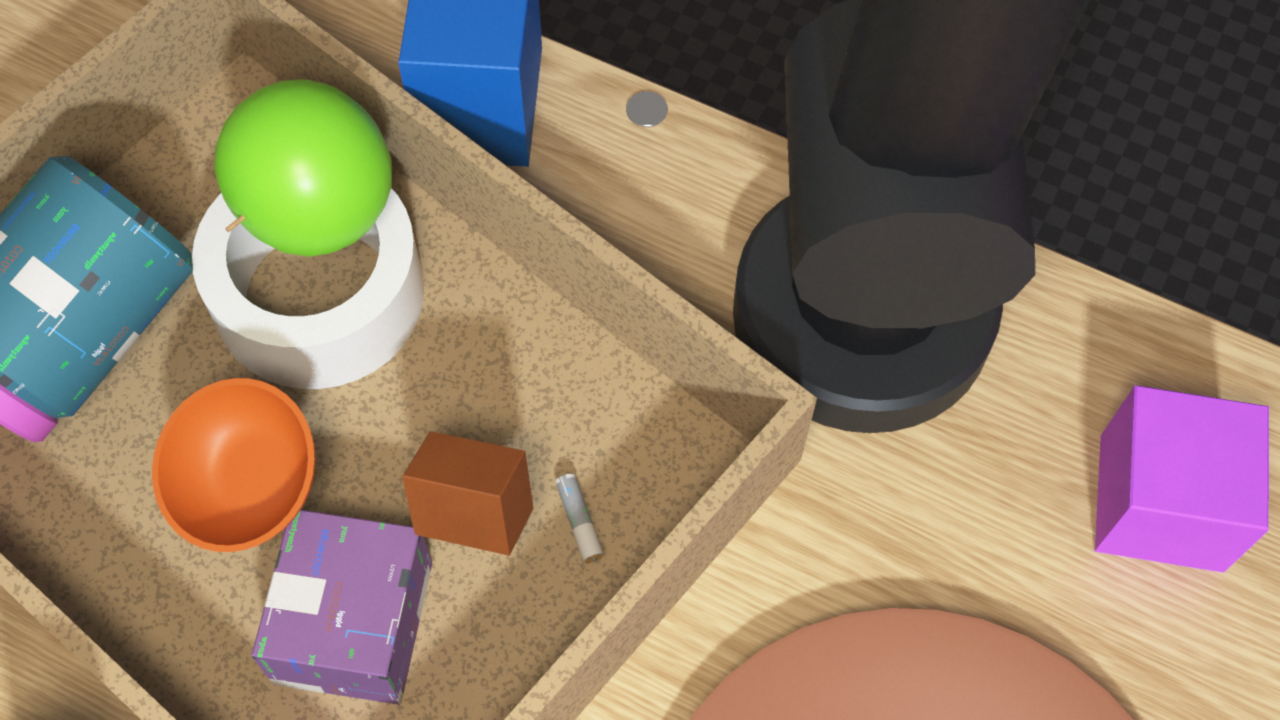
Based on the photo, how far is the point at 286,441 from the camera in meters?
0.742

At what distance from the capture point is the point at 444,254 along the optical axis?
850mm

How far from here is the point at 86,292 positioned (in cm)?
74.1

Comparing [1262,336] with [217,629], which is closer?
[217,629]

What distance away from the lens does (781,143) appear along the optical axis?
2.907ft

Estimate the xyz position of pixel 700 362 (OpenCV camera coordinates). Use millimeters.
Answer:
(29, 1, 776)

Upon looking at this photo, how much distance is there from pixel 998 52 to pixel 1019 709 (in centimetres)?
32.2

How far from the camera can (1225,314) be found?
72.66 inches

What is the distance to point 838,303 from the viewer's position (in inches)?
27.83

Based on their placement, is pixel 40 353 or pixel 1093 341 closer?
pixel 40 353

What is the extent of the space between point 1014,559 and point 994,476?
4.4 centimetres

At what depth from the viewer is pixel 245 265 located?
32.72 inches

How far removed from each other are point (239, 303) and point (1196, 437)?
0.458 m

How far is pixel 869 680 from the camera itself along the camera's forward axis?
0.745m

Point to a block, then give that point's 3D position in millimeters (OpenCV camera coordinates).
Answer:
(469, 492), at (-73, 57, 693)

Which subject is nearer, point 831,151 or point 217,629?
point 831,151

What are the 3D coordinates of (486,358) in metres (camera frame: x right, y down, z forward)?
(-0.079, -0.001, 0.824)
